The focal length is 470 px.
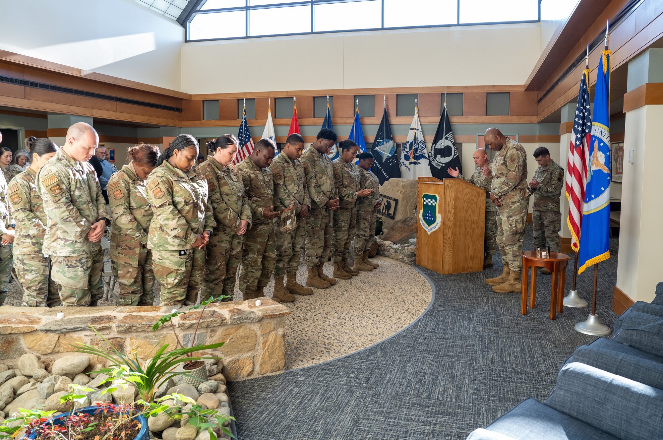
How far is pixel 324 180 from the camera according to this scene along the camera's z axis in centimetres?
497

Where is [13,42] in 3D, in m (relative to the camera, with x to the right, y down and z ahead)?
(-5.31, -2.96, 7.91)

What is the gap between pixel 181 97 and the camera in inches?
465

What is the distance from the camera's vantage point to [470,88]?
34.1ft

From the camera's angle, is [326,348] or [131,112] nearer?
[326,348]

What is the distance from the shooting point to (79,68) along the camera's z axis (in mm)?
9141

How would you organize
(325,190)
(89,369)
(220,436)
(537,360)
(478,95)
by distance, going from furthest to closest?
(478,95) > (325,190) > (537,360) > (89,369) > (220,436)

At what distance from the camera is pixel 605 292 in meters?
4.92

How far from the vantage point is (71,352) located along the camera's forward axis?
2668 millimetres

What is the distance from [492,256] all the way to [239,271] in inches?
145

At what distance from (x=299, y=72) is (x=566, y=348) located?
30.9 ft

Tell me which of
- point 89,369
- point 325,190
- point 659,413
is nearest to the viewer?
point 659,413

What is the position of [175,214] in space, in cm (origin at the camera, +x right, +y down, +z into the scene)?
(-102, -3, 310)

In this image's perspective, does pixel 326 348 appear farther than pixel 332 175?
No

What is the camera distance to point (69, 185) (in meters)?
3.01

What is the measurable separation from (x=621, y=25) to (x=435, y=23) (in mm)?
6841

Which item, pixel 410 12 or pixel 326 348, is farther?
pixel 410 12

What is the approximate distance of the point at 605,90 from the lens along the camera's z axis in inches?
149

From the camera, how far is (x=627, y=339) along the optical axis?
7.70ft

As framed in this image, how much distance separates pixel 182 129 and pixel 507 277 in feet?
31.2

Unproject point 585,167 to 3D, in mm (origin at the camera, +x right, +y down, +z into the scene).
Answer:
(2140, -441, 3986)

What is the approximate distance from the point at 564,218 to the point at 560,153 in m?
1.08

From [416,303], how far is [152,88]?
888 cm
